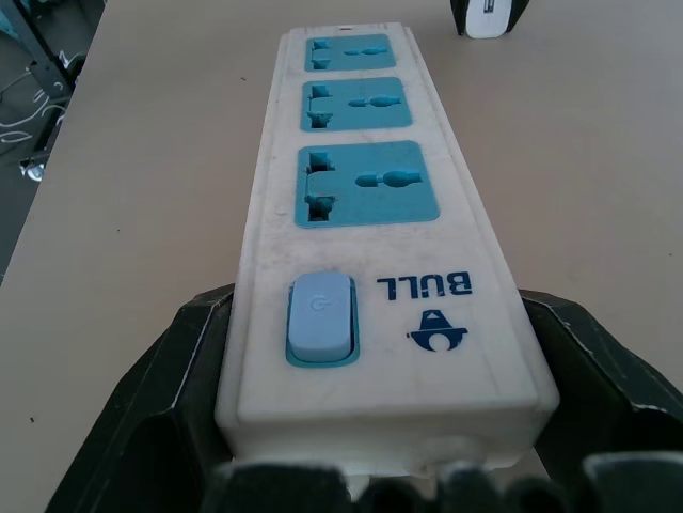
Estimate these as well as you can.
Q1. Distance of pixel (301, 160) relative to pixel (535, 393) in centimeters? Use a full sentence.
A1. Between pixel (535, 393) and pixel (301, 160), the distance is 7.3 cm.

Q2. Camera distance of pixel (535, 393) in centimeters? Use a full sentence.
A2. By my estimate, pixel (535, 393) is 6.3 cm from the camera.

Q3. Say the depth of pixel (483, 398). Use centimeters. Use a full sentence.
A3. Pixel (483, 398) sits 6.3 cm from the camera.

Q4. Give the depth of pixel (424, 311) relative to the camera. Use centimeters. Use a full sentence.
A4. The camera depth at pixel (424, 311) is 7.3 cm.

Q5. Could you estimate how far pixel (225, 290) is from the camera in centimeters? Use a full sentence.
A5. Along the camera's viewing axis, pixel (225, 290) is 9.1 cm out.

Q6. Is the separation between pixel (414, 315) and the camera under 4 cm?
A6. no

